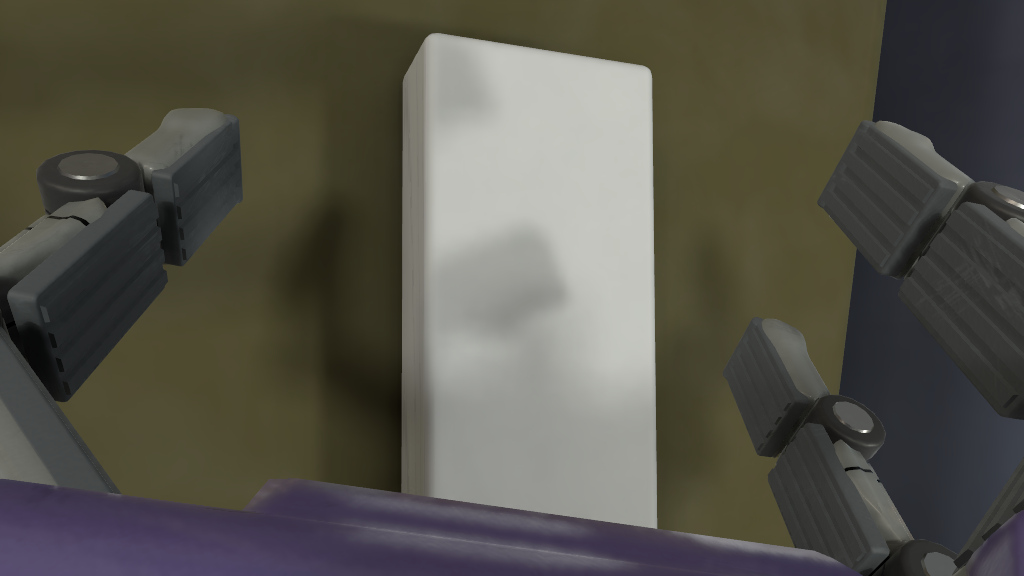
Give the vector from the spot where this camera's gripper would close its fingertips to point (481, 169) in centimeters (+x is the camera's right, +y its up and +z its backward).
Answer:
(-1.3, 2.0, -5.3)

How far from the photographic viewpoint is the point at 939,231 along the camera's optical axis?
112 millimetres

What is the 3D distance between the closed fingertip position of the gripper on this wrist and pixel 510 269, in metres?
0.057

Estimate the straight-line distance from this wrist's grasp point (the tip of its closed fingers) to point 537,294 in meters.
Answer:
0.062

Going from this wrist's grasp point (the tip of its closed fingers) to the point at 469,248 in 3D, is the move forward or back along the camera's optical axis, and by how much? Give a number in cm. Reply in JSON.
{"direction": "forward", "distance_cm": 5.1}

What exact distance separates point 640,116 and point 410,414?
131 millimetres

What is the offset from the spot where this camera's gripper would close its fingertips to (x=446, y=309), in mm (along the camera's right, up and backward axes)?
(-23, -24, -48)

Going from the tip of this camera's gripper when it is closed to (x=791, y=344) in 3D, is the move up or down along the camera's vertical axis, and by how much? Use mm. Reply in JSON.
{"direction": "down", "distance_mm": 32}

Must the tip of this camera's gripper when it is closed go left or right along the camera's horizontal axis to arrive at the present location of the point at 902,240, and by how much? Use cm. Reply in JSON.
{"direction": "right", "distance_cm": 6.9}

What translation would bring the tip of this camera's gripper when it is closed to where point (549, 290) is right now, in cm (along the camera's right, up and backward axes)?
(1.0, -1.9, -6.0)

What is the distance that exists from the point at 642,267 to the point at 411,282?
8.1 centimetres

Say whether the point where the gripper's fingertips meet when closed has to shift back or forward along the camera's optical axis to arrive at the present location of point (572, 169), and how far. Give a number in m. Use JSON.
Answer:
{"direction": "forward", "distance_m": 0.065}

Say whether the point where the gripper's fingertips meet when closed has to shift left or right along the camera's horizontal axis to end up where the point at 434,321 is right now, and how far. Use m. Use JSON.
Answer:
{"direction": "left", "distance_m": 0.027}

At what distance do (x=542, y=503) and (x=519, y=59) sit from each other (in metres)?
0.145

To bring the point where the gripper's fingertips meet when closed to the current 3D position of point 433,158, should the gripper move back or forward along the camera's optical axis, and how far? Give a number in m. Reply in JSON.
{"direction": "forward", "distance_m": 0.048}

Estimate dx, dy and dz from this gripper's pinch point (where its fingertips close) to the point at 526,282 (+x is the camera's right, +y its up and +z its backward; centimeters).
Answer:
(0.2, -1.6, -5.8)

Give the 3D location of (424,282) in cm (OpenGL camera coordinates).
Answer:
(-2.7, 0.2, -19.5)

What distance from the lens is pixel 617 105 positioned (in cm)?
21.8

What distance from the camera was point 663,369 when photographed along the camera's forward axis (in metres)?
0.271

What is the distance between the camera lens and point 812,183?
0.305m
